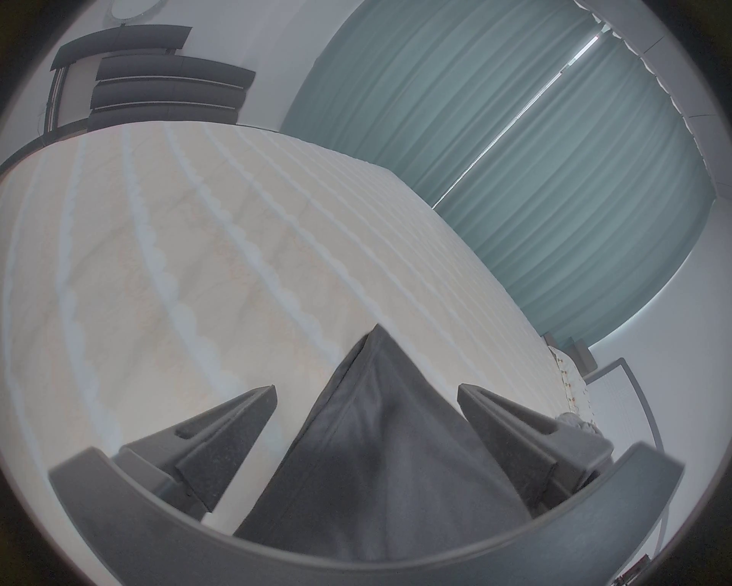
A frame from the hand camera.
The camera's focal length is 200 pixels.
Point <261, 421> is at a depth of 3.0 inches.
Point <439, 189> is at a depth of 47.0 inches.
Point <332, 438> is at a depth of 4.4 inches.
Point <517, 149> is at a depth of 33.8 inches.
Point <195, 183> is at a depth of 6.6 inches.
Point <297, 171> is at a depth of 13.2 inches.
